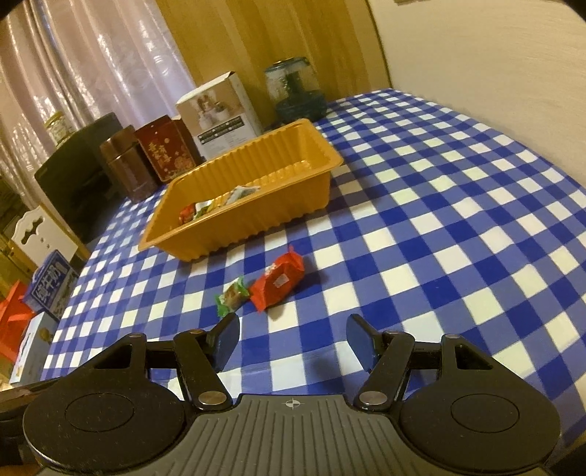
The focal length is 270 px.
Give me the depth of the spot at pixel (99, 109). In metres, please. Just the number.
1.178
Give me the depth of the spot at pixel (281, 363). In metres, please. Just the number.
0.212
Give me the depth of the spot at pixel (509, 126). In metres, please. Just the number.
0.312
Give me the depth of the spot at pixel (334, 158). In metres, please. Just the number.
0.289
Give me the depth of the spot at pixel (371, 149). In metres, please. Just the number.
0.419
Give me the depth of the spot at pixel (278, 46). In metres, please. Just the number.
0.556
